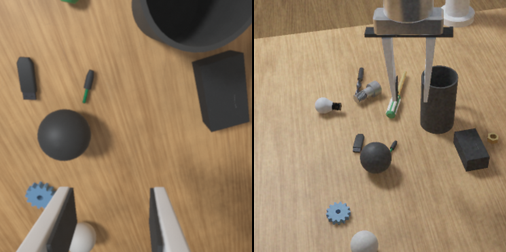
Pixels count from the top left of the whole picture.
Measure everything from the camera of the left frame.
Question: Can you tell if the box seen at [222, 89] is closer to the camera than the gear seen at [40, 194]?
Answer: Yes

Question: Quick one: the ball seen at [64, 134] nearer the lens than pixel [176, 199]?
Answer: Yes

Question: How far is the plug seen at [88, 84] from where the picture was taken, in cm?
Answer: 23.6 centimetres

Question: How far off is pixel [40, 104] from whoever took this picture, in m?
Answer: 0.254 metres

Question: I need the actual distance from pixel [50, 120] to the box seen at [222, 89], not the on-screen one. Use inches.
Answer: 6.9 inches

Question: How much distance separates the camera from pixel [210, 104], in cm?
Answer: 22.4 centimetres

